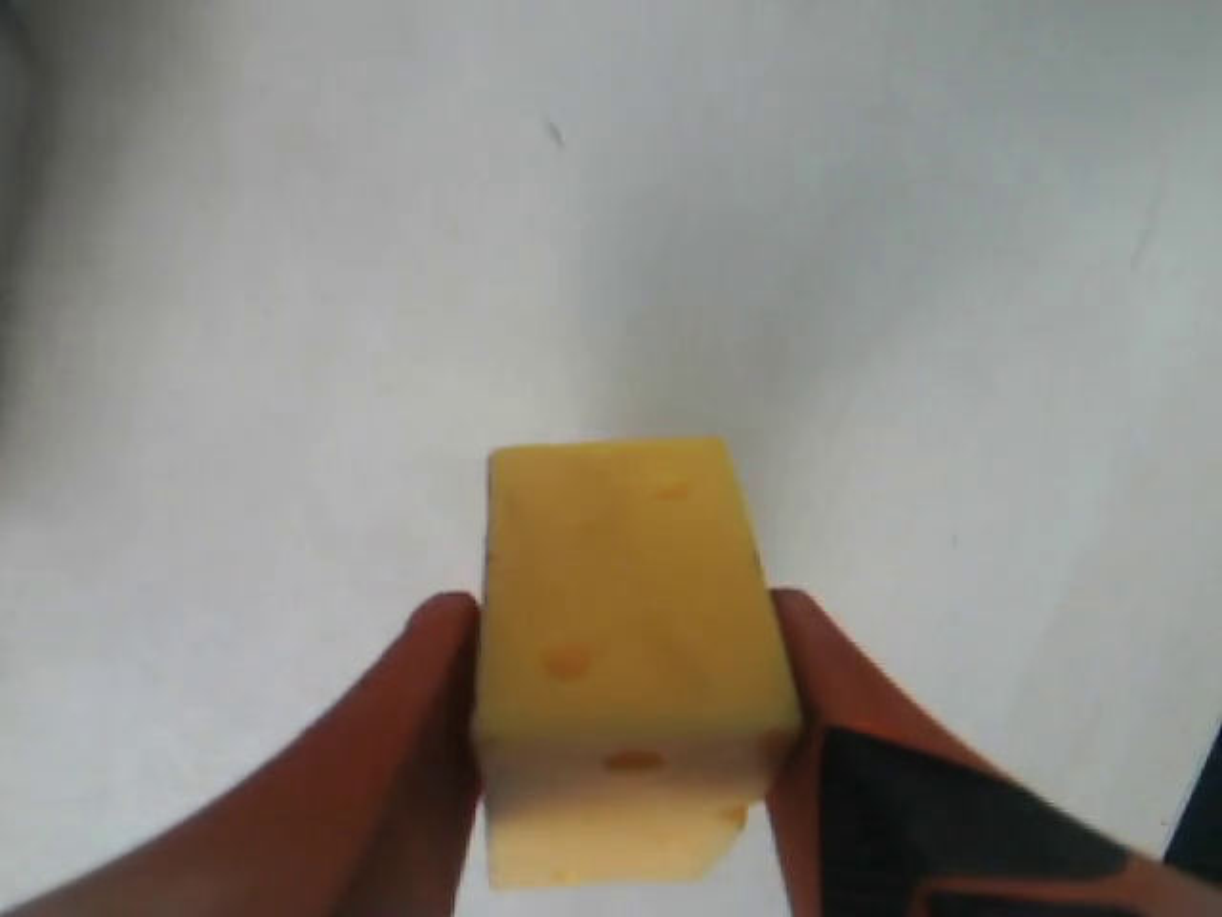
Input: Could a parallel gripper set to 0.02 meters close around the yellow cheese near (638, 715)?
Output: No.
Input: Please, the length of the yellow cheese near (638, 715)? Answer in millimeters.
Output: 56 millimeters.
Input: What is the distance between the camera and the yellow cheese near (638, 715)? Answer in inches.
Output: 3.6 inches.
